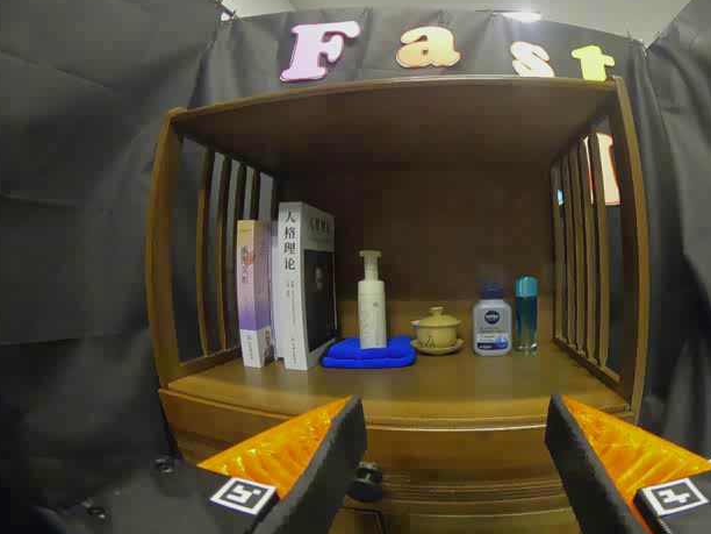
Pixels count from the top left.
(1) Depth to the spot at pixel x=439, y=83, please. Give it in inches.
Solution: ~13.7 inches
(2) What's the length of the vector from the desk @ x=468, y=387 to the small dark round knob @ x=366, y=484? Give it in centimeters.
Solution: ~18.8 centimeters
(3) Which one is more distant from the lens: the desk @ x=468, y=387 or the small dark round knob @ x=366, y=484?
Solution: the desk
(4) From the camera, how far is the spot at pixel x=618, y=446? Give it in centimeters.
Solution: ~8.6 centimeters
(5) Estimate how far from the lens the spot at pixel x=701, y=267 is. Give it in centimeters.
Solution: ~71.1 centimeters
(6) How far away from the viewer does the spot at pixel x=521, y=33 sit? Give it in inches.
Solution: ~45.3 inches
